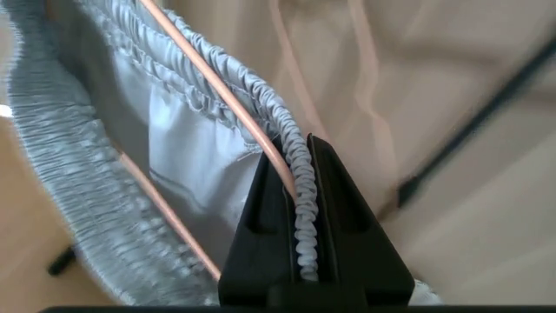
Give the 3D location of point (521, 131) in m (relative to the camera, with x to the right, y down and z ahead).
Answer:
(0.461, -0.046, 0.522)

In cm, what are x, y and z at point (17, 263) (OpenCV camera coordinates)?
(-81.8, 34.0, 87.6)

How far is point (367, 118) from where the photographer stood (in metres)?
0.608

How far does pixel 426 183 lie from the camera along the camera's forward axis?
2.192ft

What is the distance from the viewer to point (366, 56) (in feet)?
1.733

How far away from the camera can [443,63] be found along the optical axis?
0.484 m

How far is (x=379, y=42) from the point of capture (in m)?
0.503

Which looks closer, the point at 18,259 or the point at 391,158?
the point at 391,158

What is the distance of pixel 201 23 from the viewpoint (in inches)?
21.96

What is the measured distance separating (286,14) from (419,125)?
0.344 metres

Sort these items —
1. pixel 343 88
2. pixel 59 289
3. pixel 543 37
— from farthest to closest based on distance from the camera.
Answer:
pixel 59 289 → pixel 343 88 → pixel 543 37

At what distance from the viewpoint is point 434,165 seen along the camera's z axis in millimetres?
625

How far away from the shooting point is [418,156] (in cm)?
62.2

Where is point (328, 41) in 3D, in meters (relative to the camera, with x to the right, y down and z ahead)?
(0.098, -0.216, 0.528)

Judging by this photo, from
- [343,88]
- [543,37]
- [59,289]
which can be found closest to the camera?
[543,37]

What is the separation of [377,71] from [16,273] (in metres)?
1.174

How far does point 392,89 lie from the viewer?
1.802ft

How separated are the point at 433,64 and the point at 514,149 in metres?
0.251

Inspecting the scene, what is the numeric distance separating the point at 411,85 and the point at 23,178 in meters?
1.340

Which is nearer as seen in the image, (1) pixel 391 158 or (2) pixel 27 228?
(1) pixel 391 158

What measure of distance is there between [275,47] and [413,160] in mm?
393

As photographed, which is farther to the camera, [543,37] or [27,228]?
[27,228]

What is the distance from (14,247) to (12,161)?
0.377 metres
